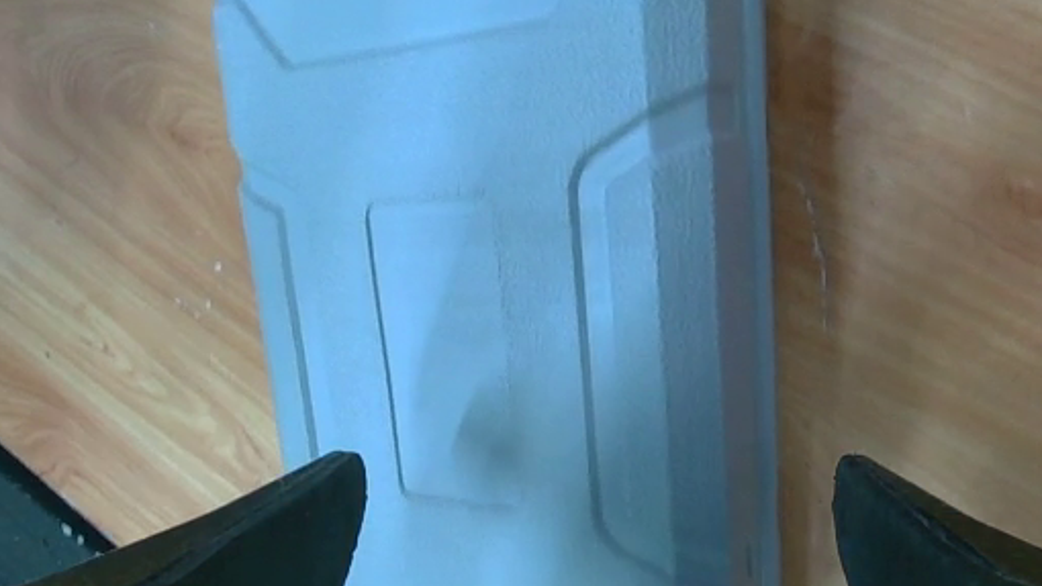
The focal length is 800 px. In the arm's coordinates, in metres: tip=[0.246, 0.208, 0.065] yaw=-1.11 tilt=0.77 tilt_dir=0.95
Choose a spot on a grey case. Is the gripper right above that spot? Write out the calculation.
Grey case: at (497, 90)
Going straight down, the gripper lands at: (607, 466)
Offset right in the image ~ -0.022 m
Offset up in the image ~ 0.070 m
Image right, in the arm's axes = (cos(yaw), sin(yaw)) = (cos(-1.11), sin(-1.11)) = (0.445, -0.896)
Image up, in the arm's axes = (-sin(yaw), cos(yaw)) = (0.896, 0.445)
Move = offset right * image right + offset up * image up = -0.022 * (0.445, -0.896) + 0.070 * (0.896, 0.445) = (0.053, 0.051) m
Target = tip + move = (0.246, 0.208) + (0.053, 0.051) = (0.299, 0.259) m
Distance to move = sqrt(0.053**2 + 0.051**2) = 0.074 m
Lined up (within 0.02 m)? 0.074 >= 0.02, so no
